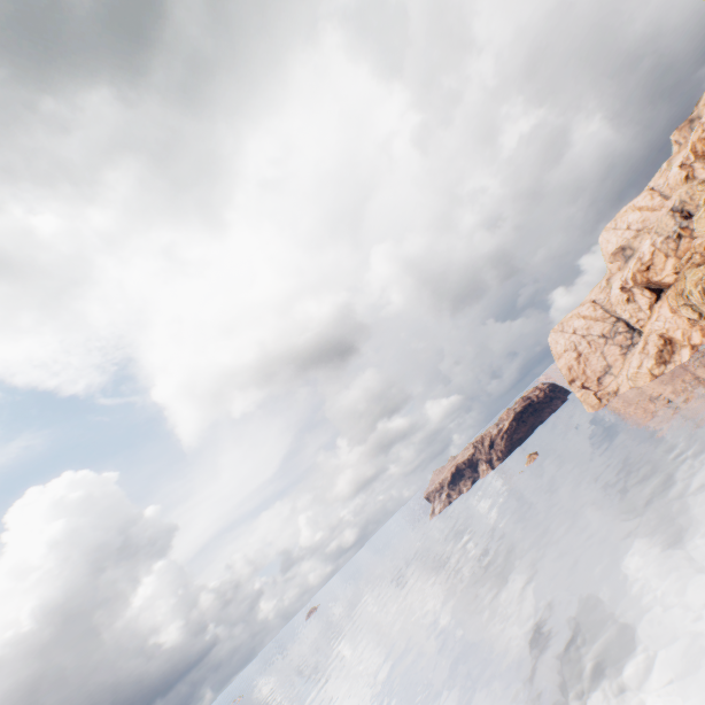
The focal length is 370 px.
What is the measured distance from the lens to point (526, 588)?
6516 cm

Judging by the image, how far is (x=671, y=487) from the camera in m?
55.3

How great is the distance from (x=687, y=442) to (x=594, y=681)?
4307cm

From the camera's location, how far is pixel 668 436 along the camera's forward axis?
68.1m

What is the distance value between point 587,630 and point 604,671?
6.97m

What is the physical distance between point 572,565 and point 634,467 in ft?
77.8

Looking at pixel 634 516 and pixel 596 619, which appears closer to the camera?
pixel 596 619

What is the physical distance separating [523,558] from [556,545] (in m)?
9.66

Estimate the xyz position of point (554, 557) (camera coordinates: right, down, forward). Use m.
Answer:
(36.39, 36.87, 66.31)

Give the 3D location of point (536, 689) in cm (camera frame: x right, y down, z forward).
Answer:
(2226, 4054, 4456)

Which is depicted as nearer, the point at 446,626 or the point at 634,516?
the point at 634,516

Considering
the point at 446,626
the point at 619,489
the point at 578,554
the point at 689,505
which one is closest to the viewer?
the point at 689,505

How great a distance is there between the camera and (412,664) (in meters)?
77.1

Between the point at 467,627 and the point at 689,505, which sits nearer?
the point at 689,505

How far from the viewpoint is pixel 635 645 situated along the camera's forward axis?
38530 mm

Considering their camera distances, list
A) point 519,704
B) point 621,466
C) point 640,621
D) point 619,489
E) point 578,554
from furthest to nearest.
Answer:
point 621,466
point 619,489
point 578,554
point 519,704
point 640,621

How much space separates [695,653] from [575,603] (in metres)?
20.1

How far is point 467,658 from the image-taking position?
62192 millimetres

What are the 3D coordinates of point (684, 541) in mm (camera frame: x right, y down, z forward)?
(40427, 22912, 44563)

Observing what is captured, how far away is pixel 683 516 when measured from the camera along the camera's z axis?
158 feet

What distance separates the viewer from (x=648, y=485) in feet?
200

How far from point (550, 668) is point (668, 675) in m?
16.0

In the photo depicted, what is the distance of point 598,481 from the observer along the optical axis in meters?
76.6
